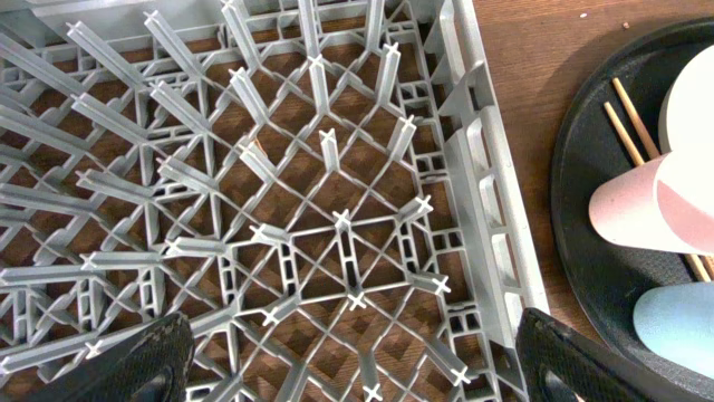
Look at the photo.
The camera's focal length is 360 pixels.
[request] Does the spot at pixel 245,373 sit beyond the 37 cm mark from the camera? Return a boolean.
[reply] false
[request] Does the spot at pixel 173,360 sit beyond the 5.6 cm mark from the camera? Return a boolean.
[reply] true
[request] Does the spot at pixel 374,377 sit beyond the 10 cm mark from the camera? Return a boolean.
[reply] true
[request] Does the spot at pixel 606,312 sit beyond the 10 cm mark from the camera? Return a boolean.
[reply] true
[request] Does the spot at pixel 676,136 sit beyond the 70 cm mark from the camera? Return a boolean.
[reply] false
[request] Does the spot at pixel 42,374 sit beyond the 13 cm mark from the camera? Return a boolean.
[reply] true
